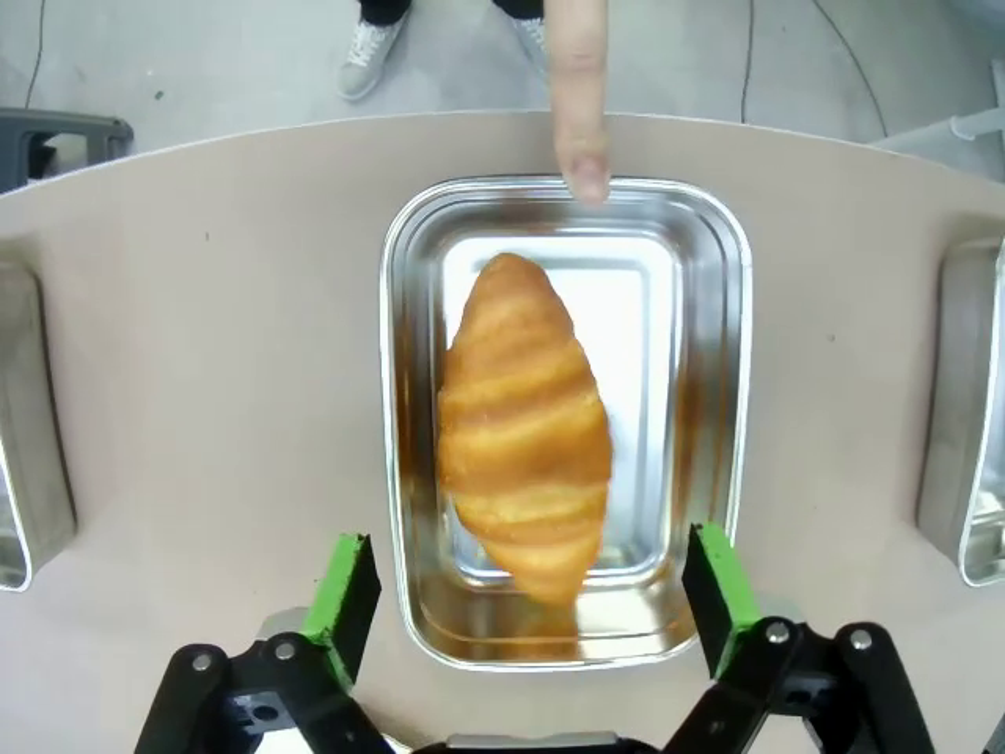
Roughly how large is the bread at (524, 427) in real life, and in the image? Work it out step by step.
Physical span ~ 13.1 cm
Edge pixels: (524, 259), (524, 594)
Apparent span = 594 - 259 = 335 px
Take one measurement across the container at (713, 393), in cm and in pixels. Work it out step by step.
Physical span ~ 13.0 cm
Edge pixels: (383, 424), (745, 424)
Apparent span = 745 - 383 = 362 px
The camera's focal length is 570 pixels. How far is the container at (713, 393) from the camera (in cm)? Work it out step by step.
Distance = focal length * physical span / apparent span = 570 * 13.0 / 362 = 20.5 cm
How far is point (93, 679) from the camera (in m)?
0.289
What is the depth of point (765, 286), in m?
0.238
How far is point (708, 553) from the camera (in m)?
0.117
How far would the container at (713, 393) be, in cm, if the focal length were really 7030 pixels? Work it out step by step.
Distance = focal length * physical span / apparent span = 7030 * 13.0 / 362 = 252.5 cm
